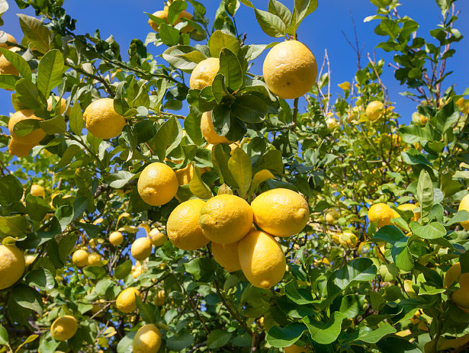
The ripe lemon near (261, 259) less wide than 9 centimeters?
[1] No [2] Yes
[2] Yes
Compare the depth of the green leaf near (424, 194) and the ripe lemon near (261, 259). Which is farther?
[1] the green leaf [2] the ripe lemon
[1] the green leaf
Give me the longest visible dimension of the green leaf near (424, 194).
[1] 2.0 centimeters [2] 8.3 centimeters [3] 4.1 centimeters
[2] 8.3 centimeters
